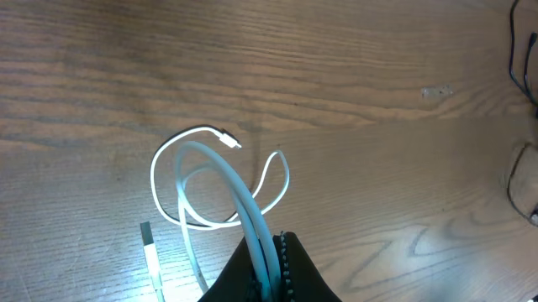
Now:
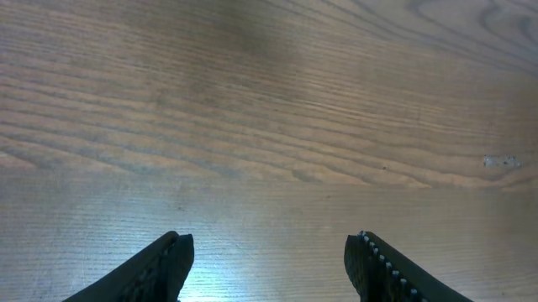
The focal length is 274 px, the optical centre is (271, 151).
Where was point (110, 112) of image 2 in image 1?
[3, 79]
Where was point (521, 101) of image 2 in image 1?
[452, 31]
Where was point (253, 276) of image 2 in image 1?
[213, 234]
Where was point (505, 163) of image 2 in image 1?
[440, 92]
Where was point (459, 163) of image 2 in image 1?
[400, 97]
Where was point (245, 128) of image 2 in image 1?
[179, 83]
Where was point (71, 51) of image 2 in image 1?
out of view
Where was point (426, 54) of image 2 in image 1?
out of view
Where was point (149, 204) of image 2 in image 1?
[81, 179]
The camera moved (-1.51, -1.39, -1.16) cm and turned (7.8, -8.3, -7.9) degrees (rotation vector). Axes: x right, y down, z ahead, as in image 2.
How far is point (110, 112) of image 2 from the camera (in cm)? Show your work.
Same point in image 1: (3, 79)
Lens distortion: small
Without the rotation = (3, 79) rotated by (-7.8, 8.3, 7.9) degrees = (86, 95)
Disparity in x = 86 − 110 = -24 px
Pixels from centre = 86 − 271 = -185 px
Depth = (focal length × move right − pixels from centre × move ahead) ÷ disparity = (274 × (-1.51) − (-185) × (-1.16)) ÷ (-24) = (-413.74 − 214.6) ÷ (-24) = -628.34 ÷ (-24) = 26.2 cm
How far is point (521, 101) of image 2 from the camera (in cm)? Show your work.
Same point in image 1: (452, 31)
Lens distortion: small
Without the rotation = (452, 31) rotated by (-7.8, 8.3, 7.9) degrees = (519, 92)
Disparity in y = 92 − 101 = -9 px, too small to triangulate
Depth ≈ 43.5 cm
